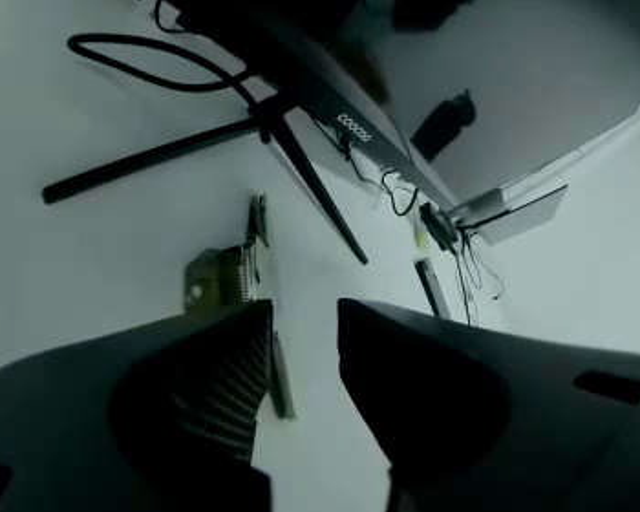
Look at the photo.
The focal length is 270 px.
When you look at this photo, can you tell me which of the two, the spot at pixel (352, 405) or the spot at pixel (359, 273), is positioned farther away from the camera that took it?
I think the spot at pixel (359, 273).
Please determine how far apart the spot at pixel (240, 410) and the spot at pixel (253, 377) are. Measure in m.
0.012 m
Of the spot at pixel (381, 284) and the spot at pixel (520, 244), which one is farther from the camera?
The spot at pixel (520, 244).
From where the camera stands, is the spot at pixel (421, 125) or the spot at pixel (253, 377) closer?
Looks like the spot at pixel (253, 377).
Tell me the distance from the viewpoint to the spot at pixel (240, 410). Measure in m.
0.090 m.
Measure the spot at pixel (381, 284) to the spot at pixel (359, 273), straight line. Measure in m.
I'd say 0.057 m.
